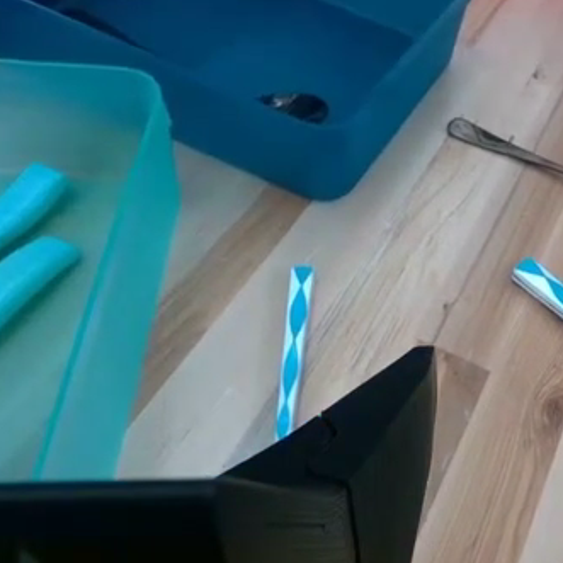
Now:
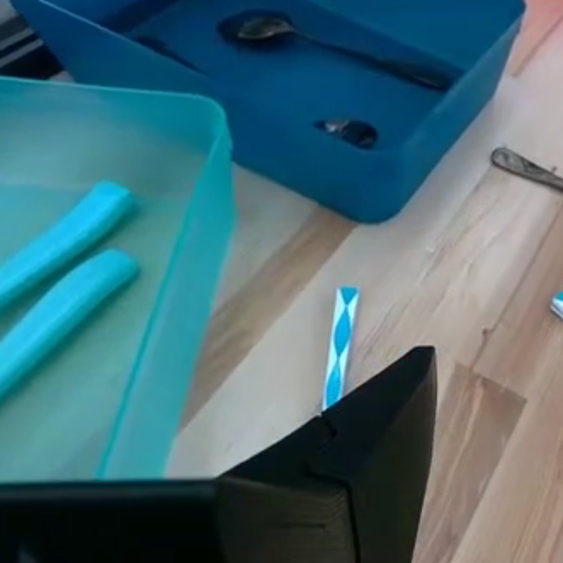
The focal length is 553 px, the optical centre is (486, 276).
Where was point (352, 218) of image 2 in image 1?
[305, 195]
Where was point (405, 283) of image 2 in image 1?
[362, 259]
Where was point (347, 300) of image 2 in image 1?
[302, 279]
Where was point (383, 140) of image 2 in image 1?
[334, 114]
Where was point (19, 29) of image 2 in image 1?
out of view
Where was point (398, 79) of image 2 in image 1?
[349, 50]
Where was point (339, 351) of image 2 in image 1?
[295, 332]
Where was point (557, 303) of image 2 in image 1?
[518, 274]
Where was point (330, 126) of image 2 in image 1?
[278, 101]
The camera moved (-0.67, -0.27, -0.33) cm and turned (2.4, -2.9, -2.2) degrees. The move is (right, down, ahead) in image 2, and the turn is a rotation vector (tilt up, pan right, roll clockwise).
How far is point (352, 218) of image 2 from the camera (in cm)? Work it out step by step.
Match in image 1: (305, 195)
Lens distortion: small
Without the rotation = (305, 195) rotated by (-2.4, 2.9, 2.2) degrees = (339, 213)
Disparity in x = 339 - 352 = -13 px
Pixels from centre = 339 - 486 = -147 px
Depth = (focal length * move right - pixels from centre * move ahead) / disparity = (553 * (-0.67) - (-147) * (-0.33)) / (-13) = (-370.51 - 48.51) / (-13) = -419.02 / (-13) = 32.2 cm
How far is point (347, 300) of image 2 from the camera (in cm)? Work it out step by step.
Match in image 1: (302, 279)
Lens distortion: small
Without the rotation = (302, 279) rotated by (-2.4, 2.9, 2.2) degrees = (332, 296)
Disparity in x = 332 - 347 = -15 px
Pixels from centre = 332 - 486 = -154 px
Depth = (focal length * move right - pixels from centre * move ahead) / disparity = (553 * (-0.67) - (-154) * (-0.33)) / (-15) = (-370.51 - 50.82) / (-15) = -421.33 / (-15) = 28.1 cm
